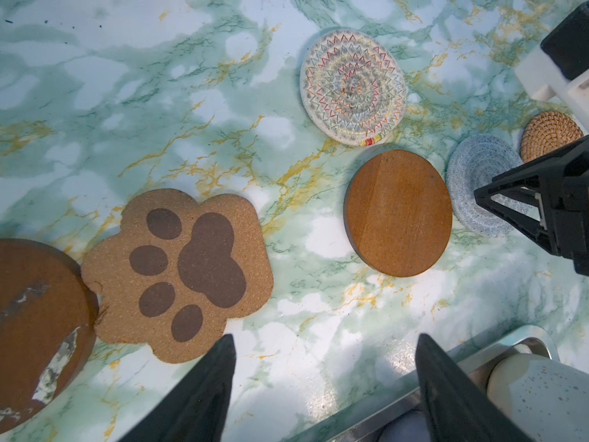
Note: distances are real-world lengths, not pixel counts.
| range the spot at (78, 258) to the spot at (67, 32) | 157mm. |
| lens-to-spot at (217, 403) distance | 90mm. |
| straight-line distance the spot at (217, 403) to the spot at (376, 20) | 310mm. |
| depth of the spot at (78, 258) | 194mm. |
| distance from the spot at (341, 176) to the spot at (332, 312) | 114mm. |
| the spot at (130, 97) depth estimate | 202mm. |
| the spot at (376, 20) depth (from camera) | 237mm. |
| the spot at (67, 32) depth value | 197mm. |
